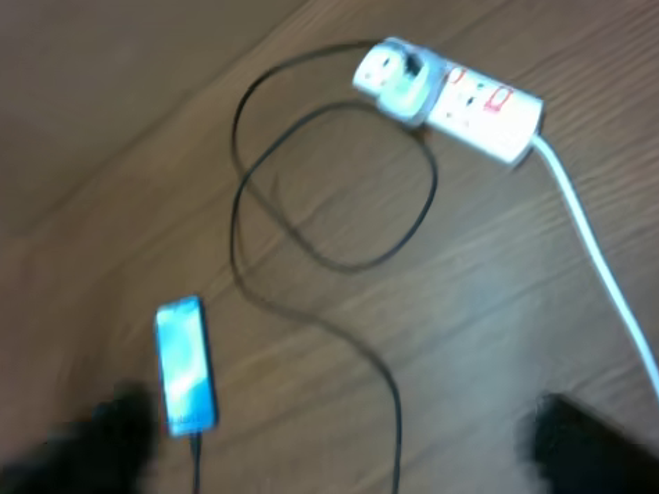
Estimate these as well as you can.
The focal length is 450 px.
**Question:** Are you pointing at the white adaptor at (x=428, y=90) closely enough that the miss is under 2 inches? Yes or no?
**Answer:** No.

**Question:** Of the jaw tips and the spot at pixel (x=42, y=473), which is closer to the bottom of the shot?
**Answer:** The spot at pixel (x=42, y=473).

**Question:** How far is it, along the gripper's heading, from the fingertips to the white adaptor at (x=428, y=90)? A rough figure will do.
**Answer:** 39 centimeters.

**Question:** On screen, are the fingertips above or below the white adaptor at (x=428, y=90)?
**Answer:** Below.

